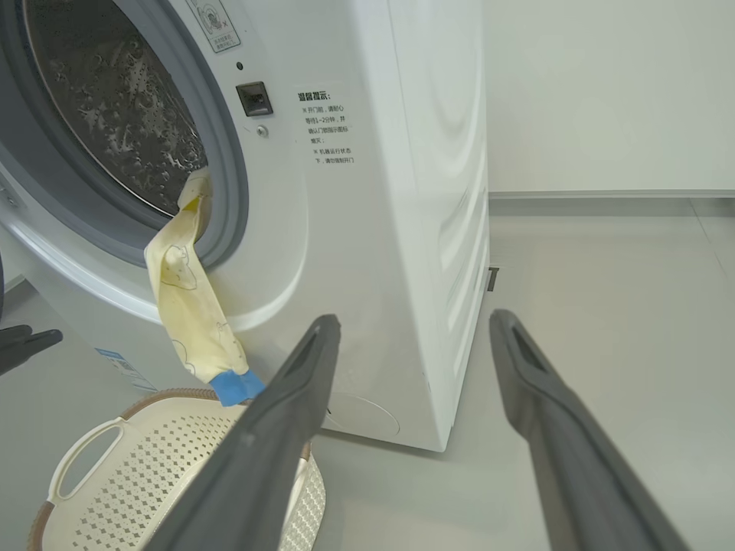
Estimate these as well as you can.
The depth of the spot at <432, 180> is 34.8 cm.
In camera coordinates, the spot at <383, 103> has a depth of 23.9 cm.
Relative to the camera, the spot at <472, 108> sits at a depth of 48.3 cm.
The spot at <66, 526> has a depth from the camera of 45.4 cm.
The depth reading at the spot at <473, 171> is 52.7 cm.
